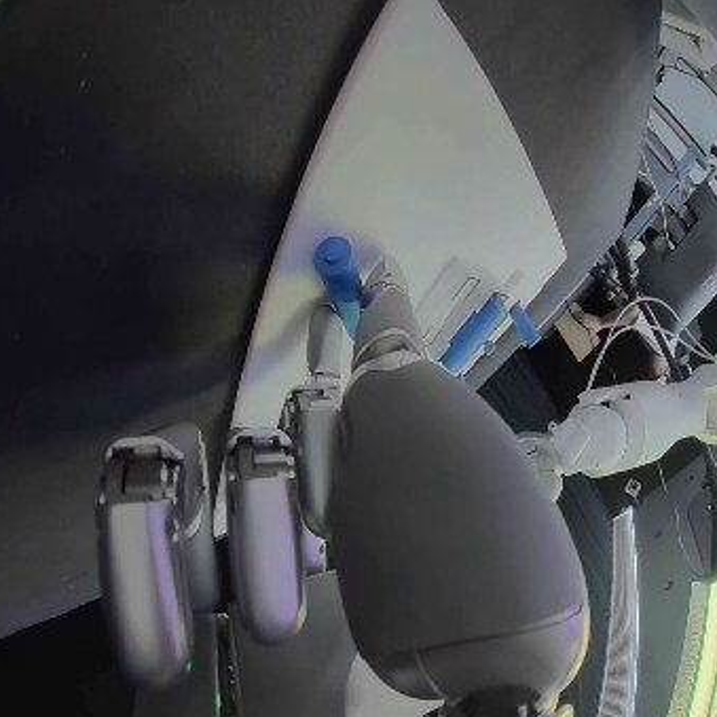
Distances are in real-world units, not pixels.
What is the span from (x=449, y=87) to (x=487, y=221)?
0.284 feet

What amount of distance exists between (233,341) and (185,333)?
0.93 inches

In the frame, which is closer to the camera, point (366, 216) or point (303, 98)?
point (303, 98)

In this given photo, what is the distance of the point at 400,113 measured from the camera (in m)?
0.084

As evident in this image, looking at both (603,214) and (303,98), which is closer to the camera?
(303,98)

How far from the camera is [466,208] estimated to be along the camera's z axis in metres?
0.138

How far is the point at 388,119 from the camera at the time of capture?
84mm

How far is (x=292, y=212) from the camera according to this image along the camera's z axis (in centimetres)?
9.2

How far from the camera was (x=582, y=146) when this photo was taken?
0.154 meters

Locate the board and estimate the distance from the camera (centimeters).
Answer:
[445, 127], 9.6 centimeters

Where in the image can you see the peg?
(337, 276)

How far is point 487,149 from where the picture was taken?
0.114m

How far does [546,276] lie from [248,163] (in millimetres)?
373

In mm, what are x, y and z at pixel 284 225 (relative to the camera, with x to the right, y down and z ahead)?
(-26, -38, 97)

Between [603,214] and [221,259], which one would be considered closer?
[221,259]

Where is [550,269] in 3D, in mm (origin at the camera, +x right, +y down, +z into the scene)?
(246, -98, 314)

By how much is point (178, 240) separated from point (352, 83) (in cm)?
6.2

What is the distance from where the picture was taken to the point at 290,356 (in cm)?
14.4

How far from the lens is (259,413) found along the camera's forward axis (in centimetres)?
16.2
